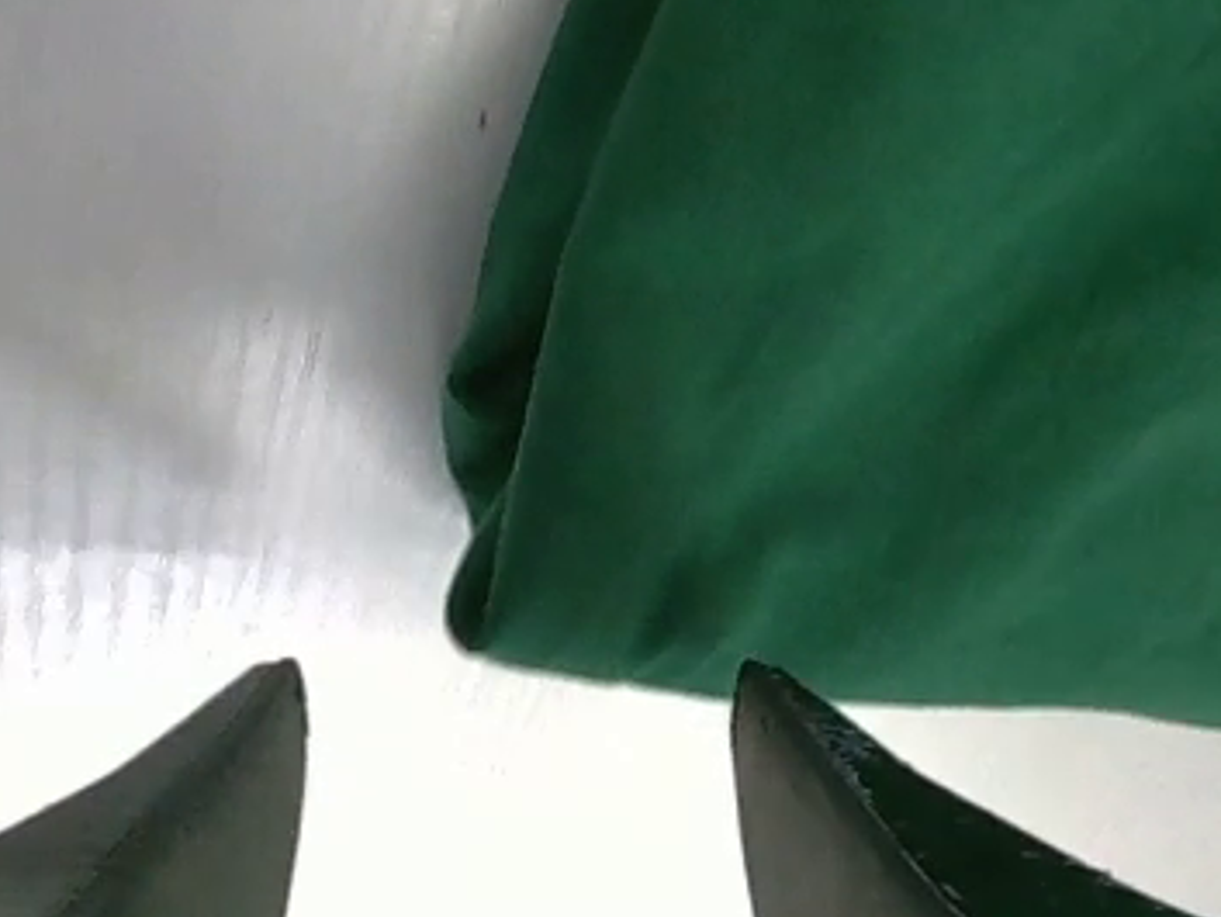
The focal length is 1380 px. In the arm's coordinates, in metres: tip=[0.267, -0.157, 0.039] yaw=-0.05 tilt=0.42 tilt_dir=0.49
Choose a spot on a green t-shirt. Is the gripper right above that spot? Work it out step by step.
Green t-shirt: pixel (1080, 202)
Where the gripper would land: (421, 537)
Offset right in the picture: about 0.084 m
Offset up in the picture: about 0.033 m
Picture right, in the arm's axes = (cos(yaw), sin(yaw)) = (cos(-0.05), sin(-0.05)) = (0.999, -0.050)
Picture up, in the arm's axes = (-sin(yaw), cos(yaw)) = (0.050, 0.999)
Move = offset right * picture right + offset up * picture up = 0.084 * (0.999, -0.050) + 0.033 * (0.050, 0.999) = (0.086, 0.029) m
Goal = tip + move = (0.267, -0.157) + (0.086, 0.029) = (0.353, -0.128) m
Length of the move = sqrt(0.086^2 + 0.029^2) = 0.091 m
Lined up (within 0.02 m)? 0.091 >= 0.02, so no
